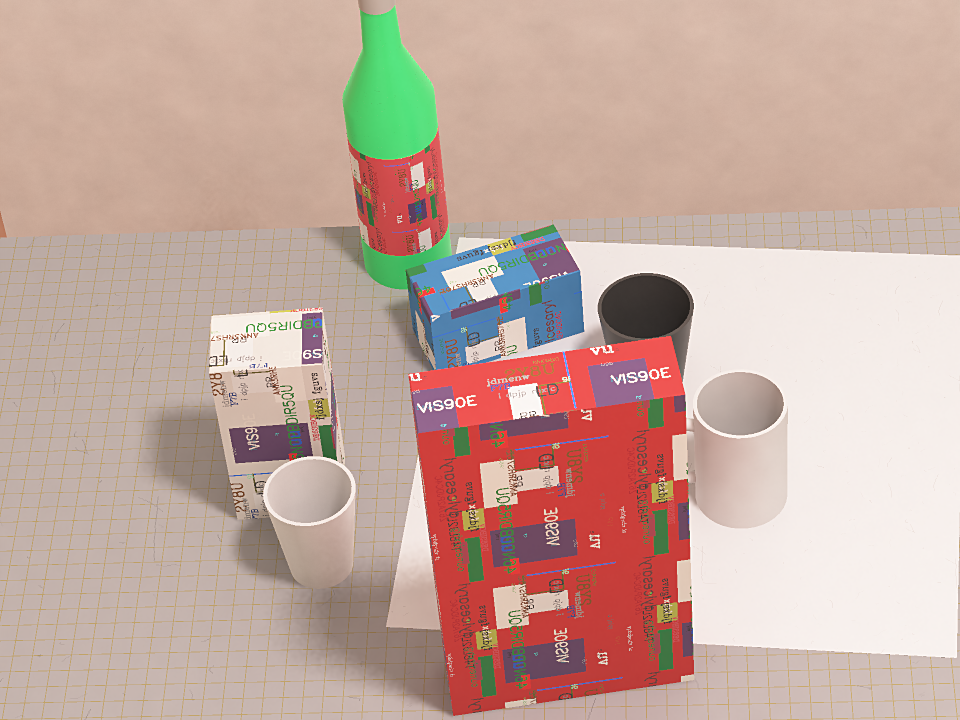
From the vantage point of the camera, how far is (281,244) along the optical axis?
2.619 meters

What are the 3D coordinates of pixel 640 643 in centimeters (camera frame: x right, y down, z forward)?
(11.8, 20.9, 221.5)

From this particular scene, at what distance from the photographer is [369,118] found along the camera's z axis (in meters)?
2.437

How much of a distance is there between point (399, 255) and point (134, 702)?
47.7 cm

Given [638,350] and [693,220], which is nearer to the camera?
[638,350]

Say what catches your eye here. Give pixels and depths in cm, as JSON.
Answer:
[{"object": "mug", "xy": [740, 448], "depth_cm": 228.9}, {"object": "box", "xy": [496, 299], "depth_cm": 245.4}]

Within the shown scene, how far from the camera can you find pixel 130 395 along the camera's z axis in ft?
8.218

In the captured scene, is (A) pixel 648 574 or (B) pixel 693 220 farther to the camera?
(B) pixel 693 220

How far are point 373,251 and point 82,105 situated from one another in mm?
481

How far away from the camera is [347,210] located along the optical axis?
2.991 meters

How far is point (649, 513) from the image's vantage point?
211.3 centimetres

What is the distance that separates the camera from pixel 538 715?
2.244m

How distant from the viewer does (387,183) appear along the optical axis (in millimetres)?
2481

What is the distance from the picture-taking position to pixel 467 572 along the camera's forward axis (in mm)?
2132

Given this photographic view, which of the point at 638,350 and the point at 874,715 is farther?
the point at 874,715

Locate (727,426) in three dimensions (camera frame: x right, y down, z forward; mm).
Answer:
(196, 53, 2372)

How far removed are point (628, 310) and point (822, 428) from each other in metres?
0.184

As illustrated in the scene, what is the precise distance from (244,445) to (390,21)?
0.359 m
